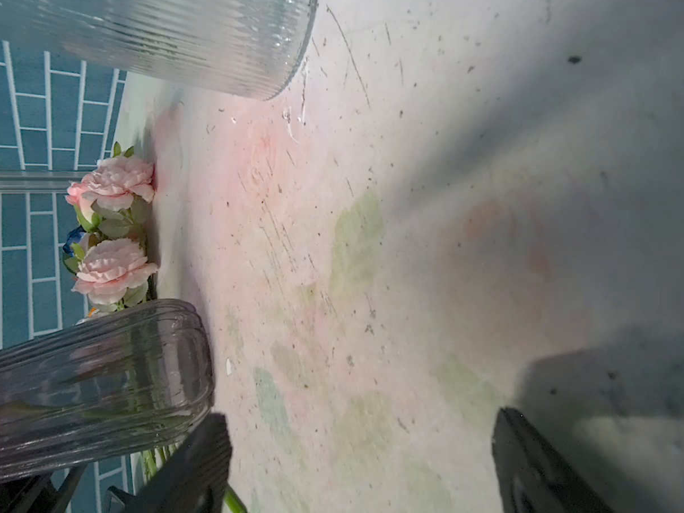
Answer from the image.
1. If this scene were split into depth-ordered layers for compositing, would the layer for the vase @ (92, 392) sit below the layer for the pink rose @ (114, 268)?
no
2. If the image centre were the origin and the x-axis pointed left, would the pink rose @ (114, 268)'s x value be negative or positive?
positive
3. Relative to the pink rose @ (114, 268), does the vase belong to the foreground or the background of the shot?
the foreground
